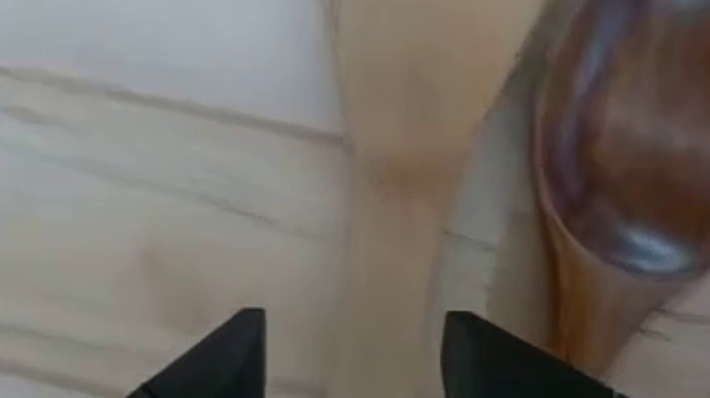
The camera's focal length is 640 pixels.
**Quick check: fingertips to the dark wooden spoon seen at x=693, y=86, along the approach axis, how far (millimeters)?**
28 millimeters.

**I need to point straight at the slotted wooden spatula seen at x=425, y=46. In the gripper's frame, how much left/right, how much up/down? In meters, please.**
0.018 meters to the right, then 0.043 meters up.

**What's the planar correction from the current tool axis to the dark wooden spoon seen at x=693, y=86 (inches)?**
2.6 inches to the right, then 1.5 inches up.

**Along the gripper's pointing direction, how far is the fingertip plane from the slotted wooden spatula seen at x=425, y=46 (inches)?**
2.0 inches.

